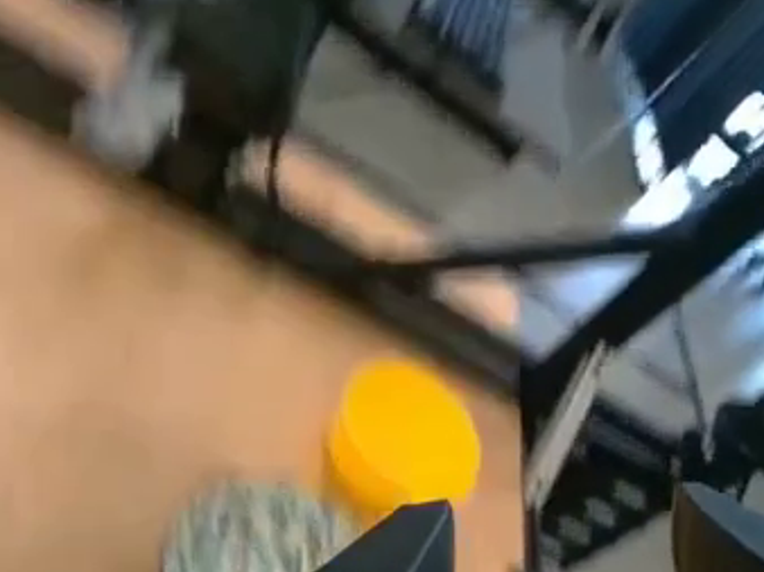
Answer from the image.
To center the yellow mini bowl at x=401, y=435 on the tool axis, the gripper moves 0.076 m left and 0.162 m down.
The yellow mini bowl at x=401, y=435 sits 0.429 m from the gripper's fingertips.
